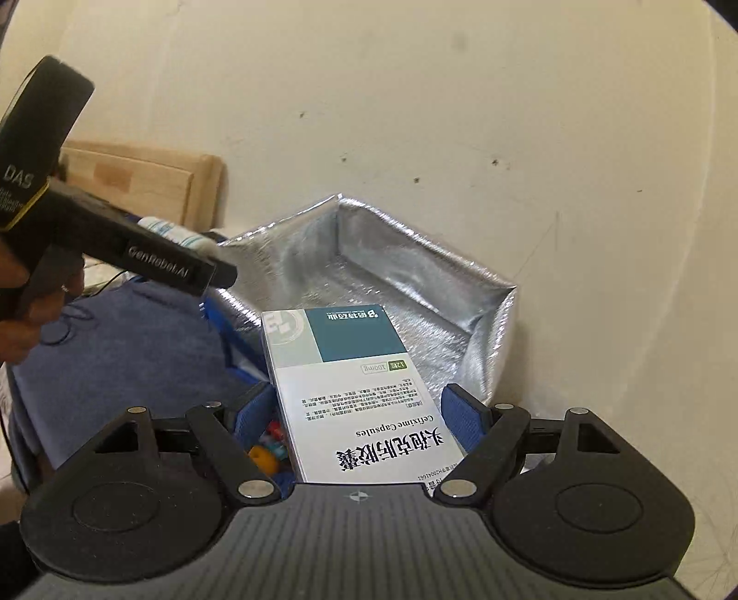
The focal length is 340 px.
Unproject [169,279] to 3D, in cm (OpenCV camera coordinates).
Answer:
(-8.7, -1.3, 14.4)

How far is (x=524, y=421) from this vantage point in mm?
84

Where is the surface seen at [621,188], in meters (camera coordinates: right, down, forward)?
(0.353, -0.161, 0.349)

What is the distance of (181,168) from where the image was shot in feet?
1.912

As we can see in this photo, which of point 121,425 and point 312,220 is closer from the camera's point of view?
point 121,425

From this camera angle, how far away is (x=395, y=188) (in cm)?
48.8

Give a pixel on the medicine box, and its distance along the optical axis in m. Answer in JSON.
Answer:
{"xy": [351, 383], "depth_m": 0.140}

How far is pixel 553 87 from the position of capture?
1.146 ft

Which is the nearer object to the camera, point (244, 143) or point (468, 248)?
point (468, 248)

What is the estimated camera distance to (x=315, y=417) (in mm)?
126

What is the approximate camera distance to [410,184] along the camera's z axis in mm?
477

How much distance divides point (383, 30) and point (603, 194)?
40.9cm

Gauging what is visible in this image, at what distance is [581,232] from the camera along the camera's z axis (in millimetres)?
392

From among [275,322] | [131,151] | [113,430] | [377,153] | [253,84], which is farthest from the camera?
[131,151]

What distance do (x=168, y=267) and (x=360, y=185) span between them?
41.4cm

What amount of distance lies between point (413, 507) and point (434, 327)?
0.448 m

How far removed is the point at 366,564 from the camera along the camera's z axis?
4.0cm

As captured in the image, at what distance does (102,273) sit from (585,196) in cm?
91.0
